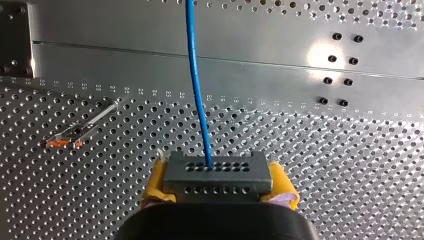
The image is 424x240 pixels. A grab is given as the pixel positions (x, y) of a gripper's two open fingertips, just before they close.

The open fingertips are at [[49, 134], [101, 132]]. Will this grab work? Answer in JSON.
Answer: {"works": true}

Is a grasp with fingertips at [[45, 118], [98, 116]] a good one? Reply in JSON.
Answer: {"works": false, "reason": "slips"}

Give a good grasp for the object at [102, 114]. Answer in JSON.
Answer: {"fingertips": [[73, 121], [77, 147]]}

